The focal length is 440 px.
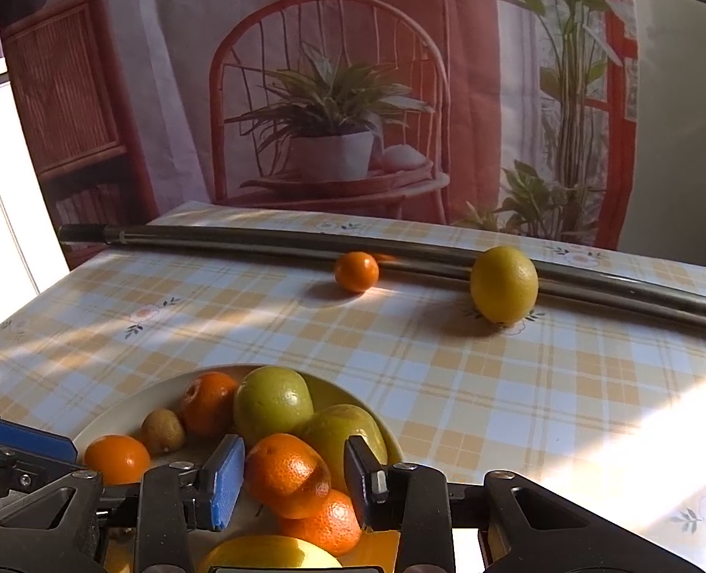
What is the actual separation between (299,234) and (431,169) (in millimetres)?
435

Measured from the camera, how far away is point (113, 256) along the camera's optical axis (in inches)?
20.47

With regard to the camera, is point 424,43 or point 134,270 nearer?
point 134,270

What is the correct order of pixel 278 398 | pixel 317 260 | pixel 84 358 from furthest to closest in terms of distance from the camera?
1. pixel 317 260
2. pixel 84 358
3. pixel 278 398

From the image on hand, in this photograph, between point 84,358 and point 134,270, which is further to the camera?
point 134,270

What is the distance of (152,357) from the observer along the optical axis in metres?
0.326

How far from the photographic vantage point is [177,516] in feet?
0.223

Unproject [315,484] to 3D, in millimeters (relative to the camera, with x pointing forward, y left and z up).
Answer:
(131, 11, -63)

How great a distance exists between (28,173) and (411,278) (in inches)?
48.09

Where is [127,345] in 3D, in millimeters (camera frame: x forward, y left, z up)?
(343, 192, -48)

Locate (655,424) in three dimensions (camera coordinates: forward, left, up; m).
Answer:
(0.232, -0.202, -0.081)

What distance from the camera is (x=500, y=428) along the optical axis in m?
0.248

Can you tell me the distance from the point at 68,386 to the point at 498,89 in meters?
0.810

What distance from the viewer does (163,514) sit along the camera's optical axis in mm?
68

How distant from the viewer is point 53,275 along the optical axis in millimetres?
1164

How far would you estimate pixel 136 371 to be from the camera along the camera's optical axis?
31.3 cm

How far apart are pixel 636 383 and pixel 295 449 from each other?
260 mm

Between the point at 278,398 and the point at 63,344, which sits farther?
the point at 63,344

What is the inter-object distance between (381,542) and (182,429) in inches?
5.18

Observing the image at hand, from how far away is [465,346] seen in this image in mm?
319

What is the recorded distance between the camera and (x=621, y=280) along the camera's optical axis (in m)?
0.334

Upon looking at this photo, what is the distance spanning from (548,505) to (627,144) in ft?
3.376

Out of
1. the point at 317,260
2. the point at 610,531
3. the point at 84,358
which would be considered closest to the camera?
the point at 610,531
